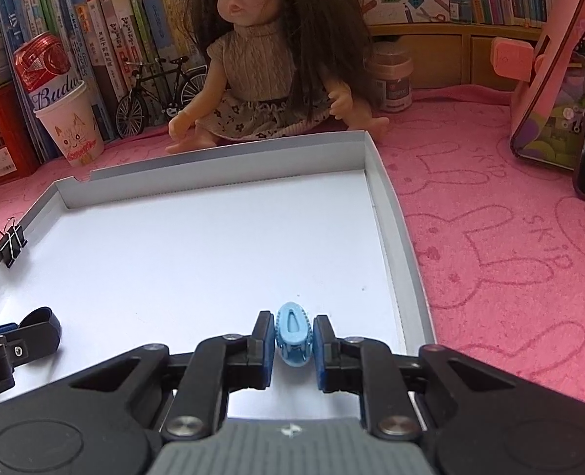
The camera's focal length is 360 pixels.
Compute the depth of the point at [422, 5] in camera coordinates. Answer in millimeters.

The depth is 346mm.

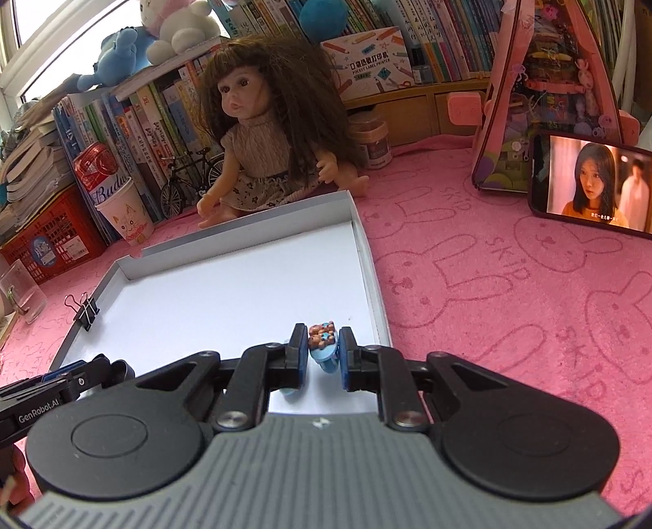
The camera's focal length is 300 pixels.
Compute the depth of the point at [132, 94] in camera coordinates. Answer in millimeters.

The depth is 375mm.

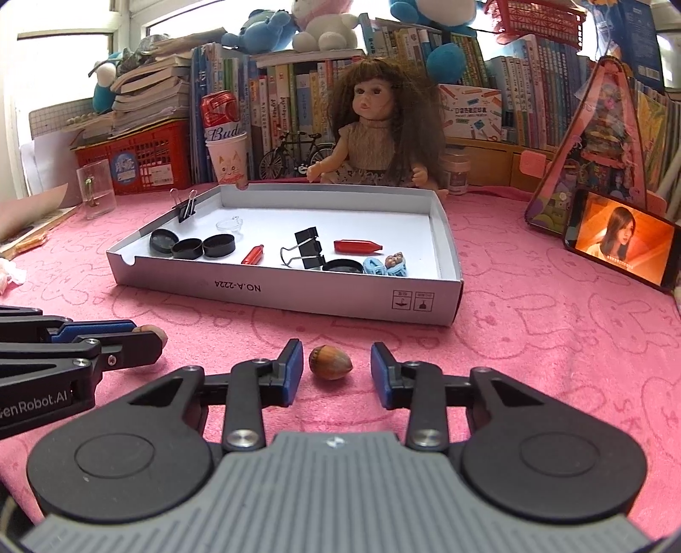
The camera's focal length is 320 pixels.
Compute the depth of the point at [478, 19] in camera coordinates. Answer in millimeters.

The depth is 471mm.

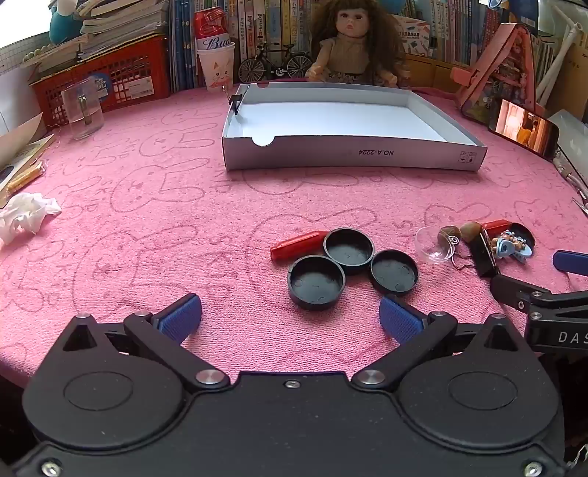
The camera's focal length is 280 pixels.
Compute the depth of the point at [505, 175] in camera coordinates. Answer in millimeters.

The depth is 285mm.

